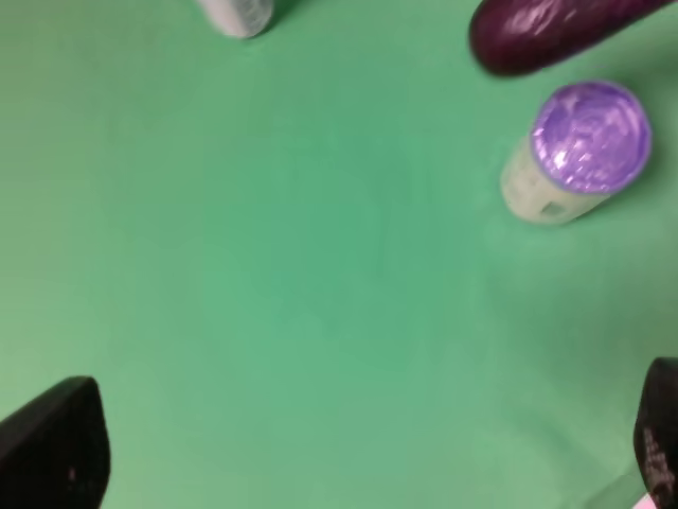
Find the distance between the point at (477, 379) and the camera. Use centimeters.
Answer: 44.7 centimeters or so.
Find the distance between the point at (60, 231) and the camera. Use centimeters.
Answer: 49.0 centimeters or so.
Find the distance between the point at (585, 113) and the camera. Use centimeters.
Answer: 34.2 centimeters or so.
Find the distance between the point at (361, 457) and the camera. Use centimeters.
Answer: 44.6 centimeters or so.
Find the distance between the point at (236, 418) and the camera. Use centimeters.
Answer: 45.8 centimeters or so.
Find the distance between the point at (271, 69) and the camera. Use centimeters.
Answer: 49.0 centimeters or so.
